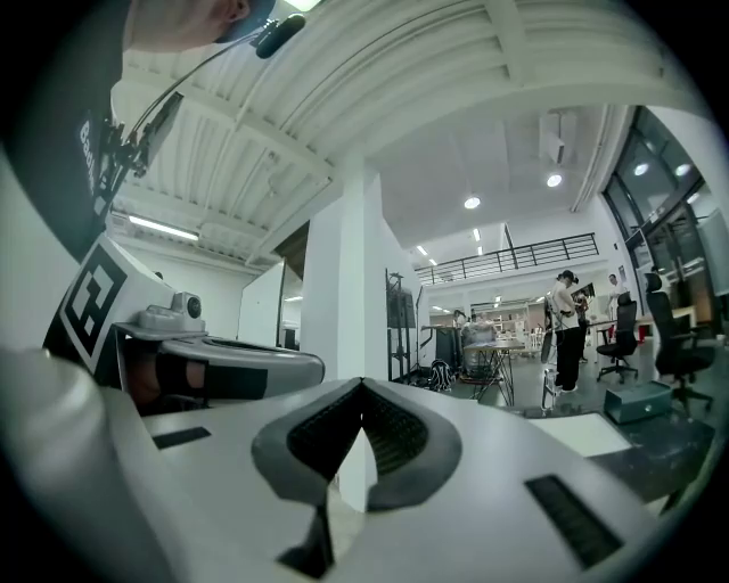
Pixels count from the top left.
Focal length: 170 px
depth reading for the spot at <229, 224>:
2.0m
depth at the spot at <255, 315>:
1.3m
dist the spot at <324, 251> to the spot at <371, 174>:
0.8m
